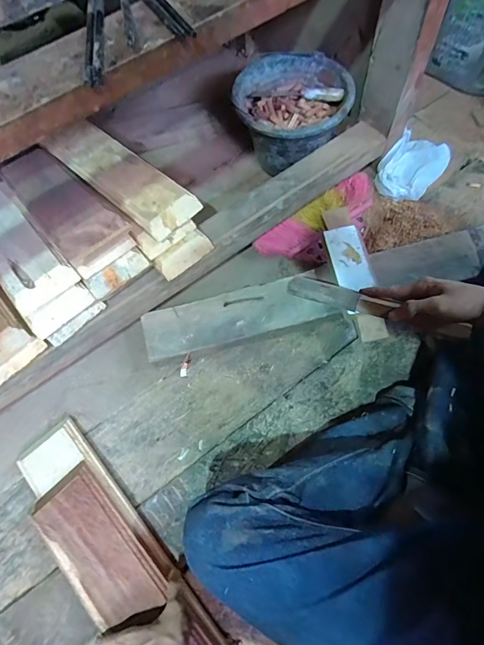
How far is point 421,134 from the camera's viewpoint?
0.90 m

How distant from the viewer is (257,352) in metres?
0.75

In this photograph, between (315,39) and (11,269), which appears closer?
(11,269)

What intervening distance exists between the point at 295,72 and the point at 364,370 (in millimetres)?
657

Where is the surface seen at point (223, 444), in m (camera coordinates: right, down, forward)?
(-0.030, 0.214, 0.684)

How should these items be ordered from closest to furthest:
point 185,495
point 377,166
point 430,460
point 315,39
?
point 430,460
point 185,495
point 315,39
point 377,166

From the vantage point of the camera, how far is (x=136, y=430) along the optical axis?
71.1cm

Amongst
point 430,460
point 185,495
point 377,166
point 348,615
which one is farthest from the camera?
point 377,166

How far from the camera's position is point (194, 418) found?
2.337 ft

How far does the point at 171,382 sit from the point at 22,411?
0.27 metres

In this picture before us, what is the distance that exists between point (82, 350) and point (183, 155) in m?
0.52

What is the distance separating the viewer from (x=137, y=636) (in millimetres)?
503

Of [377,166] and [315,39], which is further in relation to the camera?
[377,166]

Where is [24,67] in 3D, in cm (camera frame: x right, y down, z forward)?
(-21.0, -24.8, 39.9)

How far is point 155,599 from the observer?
553 mm

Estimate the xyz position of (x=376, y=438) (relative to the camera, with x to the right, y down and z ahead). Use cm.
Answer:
(21.3, 18.4, 60.0)

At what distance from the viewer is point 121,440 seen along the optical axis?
707 millimetres

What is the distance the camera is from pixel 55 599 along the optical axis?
1.991ft

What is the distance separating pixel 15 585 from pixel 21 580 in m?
0.01

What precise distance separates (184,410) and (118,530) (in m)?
0.21

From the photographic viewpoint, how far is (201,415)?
71.4 cm

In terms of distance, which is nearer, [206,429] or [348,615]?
[348,615]

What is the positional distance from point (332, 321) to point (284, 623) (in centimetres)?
48.6
